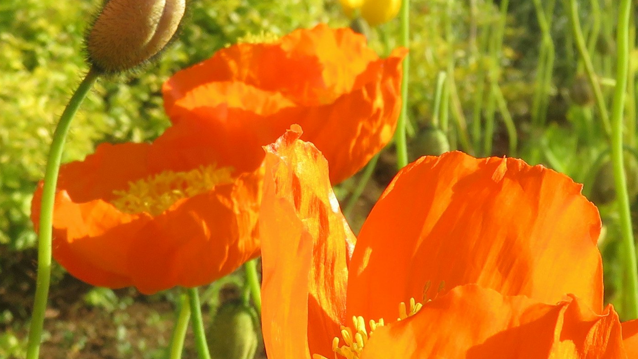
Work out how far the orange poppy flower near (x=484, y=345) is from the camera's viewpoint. 7 inches.
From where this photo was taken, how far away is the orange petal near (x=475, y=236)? 8 inches.
